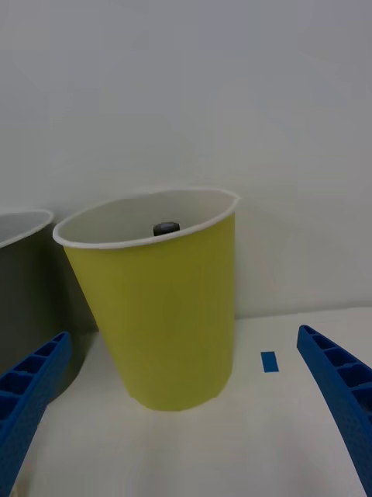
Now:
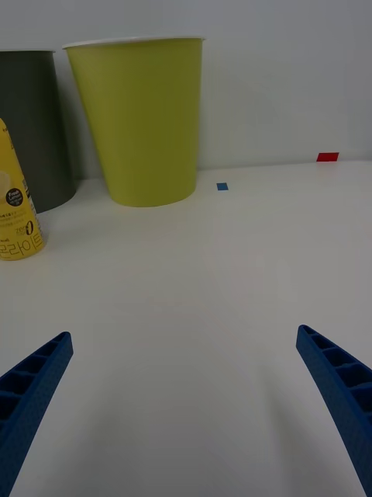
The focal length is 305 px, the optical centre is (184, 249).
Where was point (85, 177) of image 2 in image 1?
[98, 329]
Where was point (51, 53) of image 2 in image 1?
[47, 226]
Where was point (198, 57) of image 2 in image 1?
[229, 233]
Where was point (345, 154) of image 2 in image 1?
out of view
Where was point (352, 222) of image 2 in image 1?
out of view
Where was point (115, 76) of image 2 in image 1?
[115, 280]
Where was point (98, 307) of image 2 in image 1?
out of view
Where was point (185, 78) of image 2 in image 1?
[213, 266]
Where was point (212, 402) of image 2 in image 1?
out of view
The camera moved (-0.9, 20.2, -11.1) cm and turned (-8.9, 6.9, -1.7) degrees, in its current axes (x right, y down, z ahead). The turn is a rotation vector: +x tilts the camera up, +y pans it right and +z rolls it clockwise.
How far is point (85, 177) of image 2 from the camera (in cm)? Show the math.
Same point in image 1: (98, 329)
Lens distortion: small
With the camera's turn undone = (98, 329) rotated by (8.9, -6.9, 1.7) degrees = (58, 279)
Disparity in y = 279 - 177 = 102 px
Pixels from centre = 279 - 249 = 30 px
Depth = (focal length · move down - pixels from centre · move ahead) / disparity = (305 · 20.2 - 30 · (-11.1)) / 102 = (6161 - (-333)) / 102 = 6494 / 102 = 63.7 cm
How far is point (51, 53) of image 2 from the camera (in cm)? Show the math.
Same point in image 1: (47, 226)
Lens distortion: small
With the camera's turn undone = (47, 226) rotated by (8.9, -6.9, 1.7) degrees = (-3, 169)
Disparity in y = 169 - 53 = 116 px
Pixels from centre = 169 - 249 = -80 px
Depth = (focal length · move down - pixels from centre · move ahead) / disparity = (305 · 20.2 - (-80) · (-11.1)) / 116 = (6161 - 888) / 116 = 5273 / 116 = 45.5 cm
